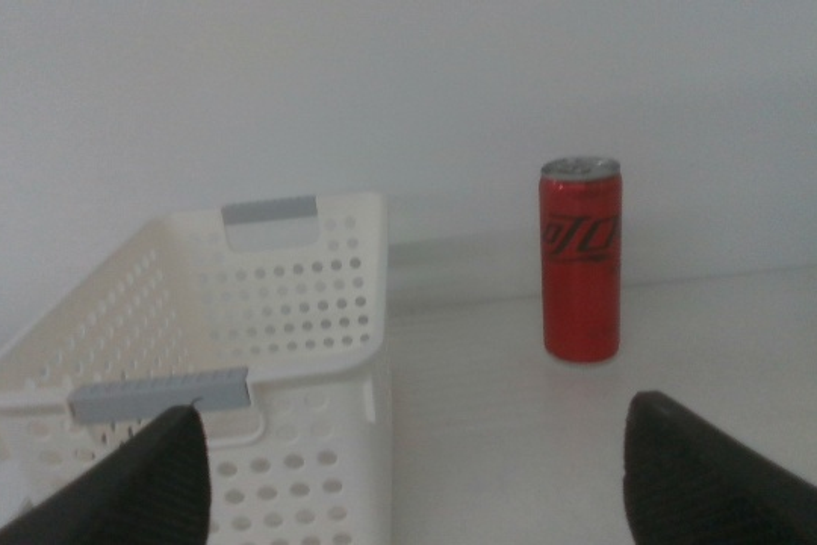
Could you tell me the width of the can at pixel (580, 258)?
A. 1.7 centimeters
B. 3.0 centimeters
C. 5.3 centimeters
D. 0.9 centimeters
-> C
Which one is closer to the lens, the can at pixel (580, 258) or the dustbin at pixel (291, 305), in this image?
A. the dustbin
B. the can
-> B
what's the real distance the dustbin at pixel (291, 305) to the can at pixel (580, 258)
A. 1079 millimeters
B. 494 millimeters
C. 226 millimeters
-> C
